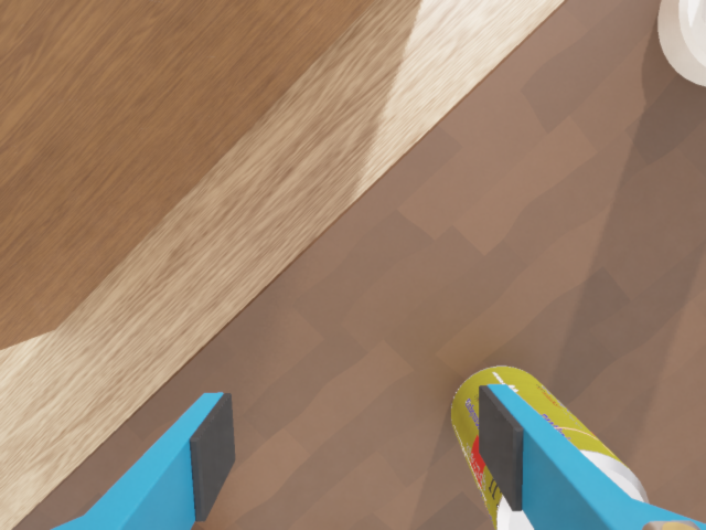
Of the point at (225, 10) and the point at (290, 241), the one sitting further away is the point at (290, 241).
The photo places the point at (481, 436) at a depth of ninety-four millimetres.
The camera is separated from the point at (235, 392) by two hundred ninety-seven millimetres.
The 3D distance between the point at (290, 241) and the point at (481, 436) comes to eight hundred seventy-six millimetres.
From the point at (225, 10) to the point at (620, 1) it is four hundred seventy-seven millimetres.
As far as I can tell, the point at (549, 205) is two hundred seventy-one millimetres from the camera.
